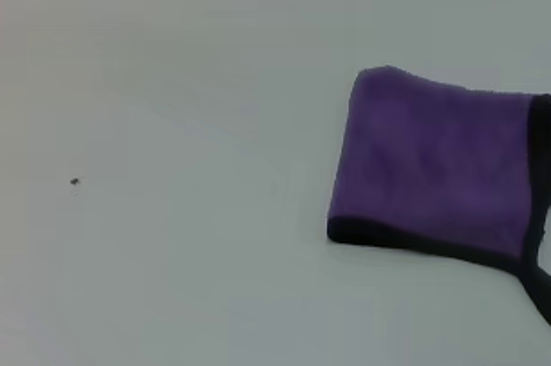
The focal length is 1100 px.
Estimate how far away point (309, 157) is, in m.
0.603
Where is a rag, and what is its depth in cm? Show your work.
Position in the image: (445, 168)
Endpoints: (336, 174), (548, 212)
Size in the image = √((548 − 336)² + (212 − 174)²) = 215 px
Actual size ≈ 11.2 cm
Distance = focal length × actual size ÷ size in the image = 1100 × 11.2 ÷ 215 = 57.3 cm
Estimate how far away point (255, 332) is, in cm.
53.9
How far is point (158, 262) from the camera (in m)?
0.562
